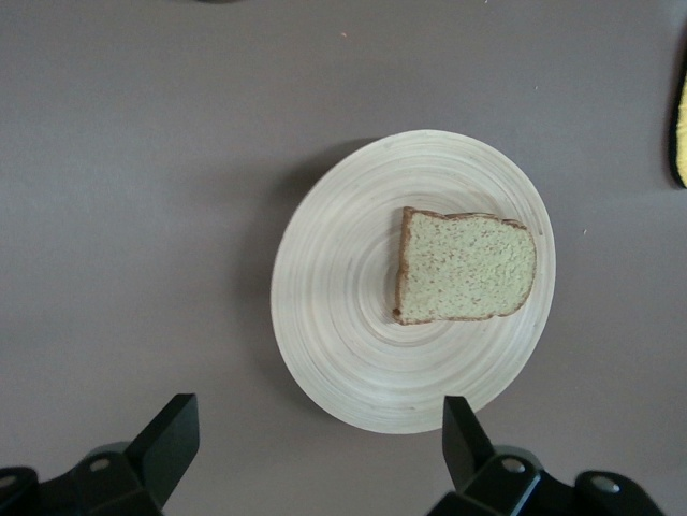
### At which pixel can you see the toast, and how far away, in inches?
[464, 266], 16.6 in

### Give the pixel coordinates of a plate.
[334, 312]

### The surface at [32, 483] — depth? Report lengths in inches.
Roughly 3.9 in

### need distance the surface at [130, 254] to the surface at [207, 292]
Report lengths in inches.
Roughly 2.9 in

